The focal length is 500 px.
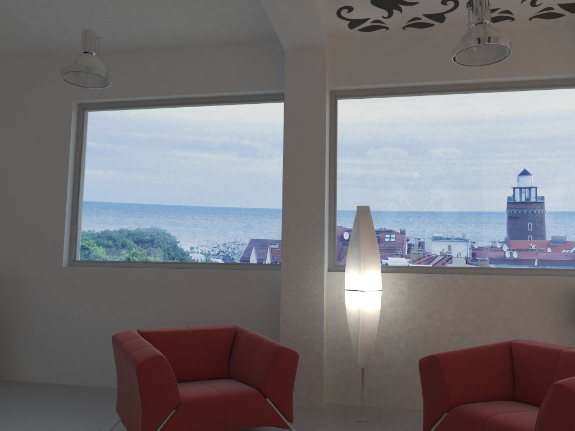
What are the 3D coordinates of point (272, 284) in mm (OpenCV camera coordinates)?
(-143, 662, 4792)

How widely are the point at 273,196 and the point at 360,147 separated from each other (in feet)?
3.22

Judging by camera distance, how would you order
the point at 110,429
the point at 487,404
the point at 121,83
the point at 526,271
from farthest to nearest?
the point at 121,83, the point at 526,271, the point at 110,429, the point at 487,404

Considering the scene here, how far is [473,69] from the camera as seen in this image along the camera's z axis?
4630mm

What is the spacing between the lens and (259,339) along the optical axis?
3.80 metres

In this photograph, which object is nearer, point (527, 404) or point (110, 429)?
point (527, 404)

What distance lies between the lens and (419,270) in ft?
15.2

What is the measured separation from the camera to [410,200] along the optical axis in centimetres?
475

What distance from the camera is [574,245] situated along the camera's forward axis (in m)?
4.43

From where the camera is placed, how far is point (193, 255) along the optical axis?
5.12m

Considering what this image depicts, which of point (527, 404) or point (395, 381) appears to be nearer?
point (527, 404)

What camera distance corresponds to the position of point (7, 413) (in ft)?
13.4

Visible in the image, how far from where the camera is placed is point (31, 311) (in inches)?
207

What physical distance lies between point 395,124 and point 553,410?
2991 millimetres

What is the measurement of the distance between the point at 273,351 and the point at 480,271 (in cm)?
216

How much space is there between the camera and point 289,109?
15.5ft

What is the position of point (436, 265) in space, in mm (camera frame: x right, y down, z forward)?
(1384, 463, 4639)

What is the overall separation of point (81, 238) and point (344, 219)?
284 centimetres

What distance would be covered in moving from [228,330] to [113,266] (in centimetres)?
182

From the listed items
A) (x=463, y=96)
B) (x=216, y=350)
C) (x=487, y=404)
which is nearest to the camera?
(x=487, y=404)

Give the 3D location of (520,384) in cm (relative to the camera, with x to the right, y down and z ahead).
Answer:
(159, 115, 341)

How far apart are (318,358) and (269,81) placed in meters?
2.72

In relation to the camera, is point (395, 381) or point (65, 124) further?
point (65, 124)
